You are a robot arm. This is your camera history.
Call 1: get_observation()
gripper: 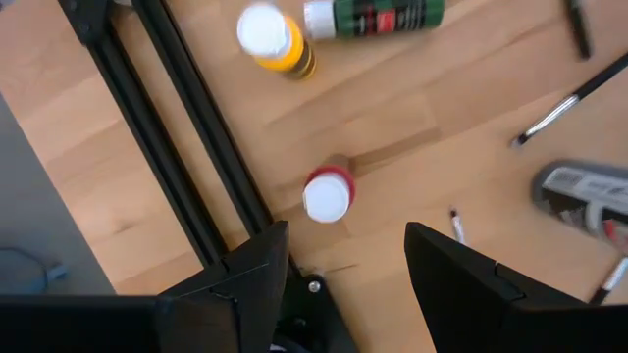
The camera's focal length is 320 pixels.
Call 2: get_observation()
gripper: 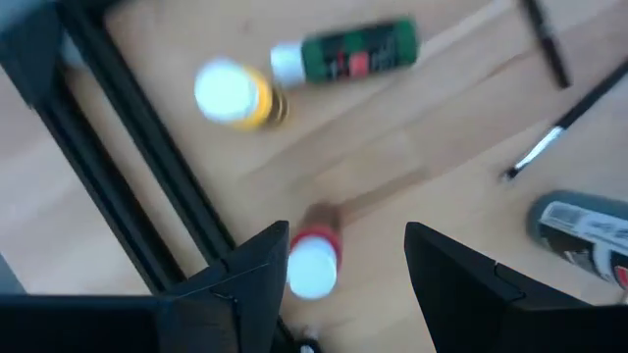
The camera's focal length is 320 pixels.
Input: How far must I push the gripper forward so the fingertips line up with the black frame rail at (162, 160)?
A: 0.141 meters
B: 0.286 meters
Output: A
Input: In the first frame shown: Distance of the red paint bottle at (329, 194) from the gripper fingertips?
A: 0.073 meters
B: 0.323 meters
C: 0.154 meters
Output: A
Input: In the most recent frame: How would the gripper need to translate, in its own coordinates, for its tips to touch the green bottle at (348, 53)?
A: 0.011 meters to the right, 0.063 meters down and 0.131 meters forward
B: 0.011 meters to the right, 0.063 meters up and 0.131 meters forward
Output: B
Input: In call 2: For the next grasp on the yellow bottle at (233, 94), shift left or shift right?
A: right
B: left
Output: B
